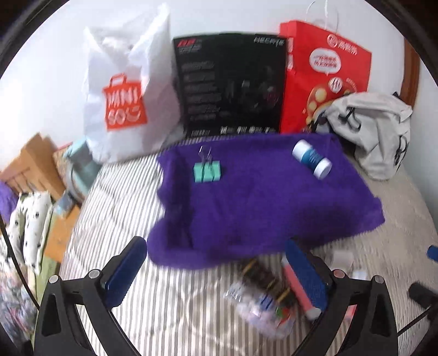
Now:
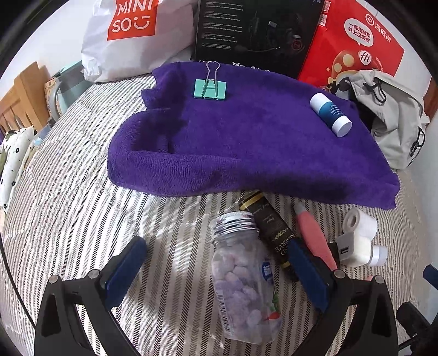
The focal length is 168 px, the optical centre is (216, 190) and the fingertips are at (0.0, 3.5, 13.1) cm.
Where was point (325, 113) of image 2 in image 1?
[307, 161]
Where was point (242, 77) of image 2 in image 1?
[231, 150]
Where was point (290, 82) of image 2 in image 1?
[273, 139]
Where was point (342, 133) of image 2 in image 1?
[323, 176]
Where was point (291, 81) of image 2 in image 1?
[273, 138]
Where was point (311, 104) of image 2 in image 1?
[293, 155]
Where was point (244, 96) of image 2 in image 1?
[236, 168]
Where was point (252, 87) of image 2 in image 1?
[241, 156]
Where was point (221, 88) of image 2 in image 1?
[215, 168]
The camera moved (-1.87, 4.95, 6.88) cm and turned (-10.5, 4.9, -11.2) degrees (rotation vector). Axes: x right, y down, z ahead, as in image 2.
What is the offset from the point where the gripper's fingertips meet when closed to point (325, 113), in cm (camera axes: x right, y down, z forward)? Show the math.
Same point in image 1: (307, 161)
Lens distortion: too large to triangulate
Depth: about 19.9 cm
Right of the camera: about 16.8 cm
Down from the camera: about -11.8 cm
From the fingertips = (right, down, depth) - fingertips = (16.8, -11.8, 19.9) - (0.0, 3.5, 13.1) = (16.8, -15.3, 6.8) cm
Between the fingers? no
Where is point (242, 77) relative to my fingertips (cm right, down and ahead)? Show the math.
Same point in image 1: (231, 150)
Lens distortion: too large to triangulate
Depth: about 21.8 cm
Right of the camera: about 4.0 cm
Down from the camera: about -17.5 cm
From the fingertips = (right, down, depth) - fingertips = (4.0, -17.5, 21.8) - (0.0, 3.5, 13.1) = (4.0, -21.0, 8.7) cm
Between the fingers? no
